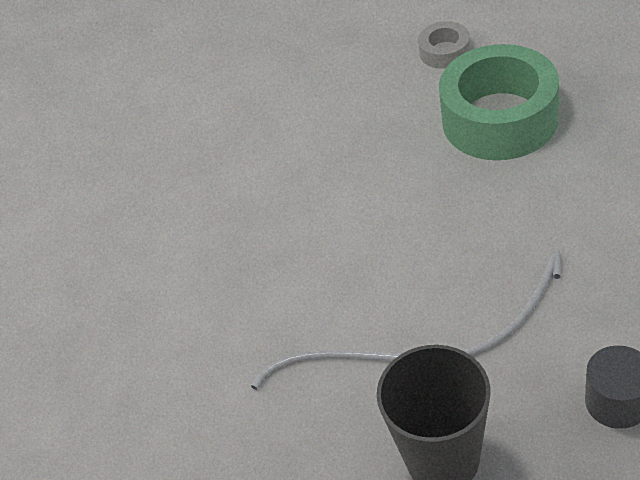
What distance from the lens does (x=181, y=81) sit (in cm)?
117.3

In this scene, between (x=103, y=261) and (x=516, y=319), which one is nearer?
(x=516, y=319)

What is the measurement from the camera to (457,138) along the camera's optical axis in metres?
1.027

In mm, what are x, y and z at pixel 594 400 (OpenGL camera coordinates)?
(206, -120, -809)

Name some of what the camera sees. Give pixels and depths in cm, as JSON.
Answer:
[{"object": "cylinder", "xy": [614, 387], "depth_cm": 79.6}]

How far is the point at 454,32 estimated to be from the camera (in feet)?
3.706

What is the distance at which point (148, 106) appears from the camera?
1.154m

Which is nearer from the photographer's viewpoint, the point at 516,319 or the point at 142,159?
the point at 516,319

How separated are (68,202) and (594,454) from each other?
22.29 inches

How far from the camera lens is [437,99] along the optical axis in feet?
3.574

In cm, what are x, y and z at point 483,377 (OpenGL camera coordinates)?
(11.5, -9.6, -75.4)

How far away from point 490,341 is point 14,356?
0.419 metres

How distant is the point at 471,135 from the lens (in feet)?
3.308

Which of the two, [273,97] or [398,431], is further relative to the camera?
[273,97]

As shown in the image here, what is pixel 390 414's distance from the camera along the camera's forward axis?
77.9cm

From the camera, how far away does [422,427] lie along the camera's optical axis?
832mm

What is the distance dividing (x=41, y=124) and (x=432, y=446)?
0.629 m
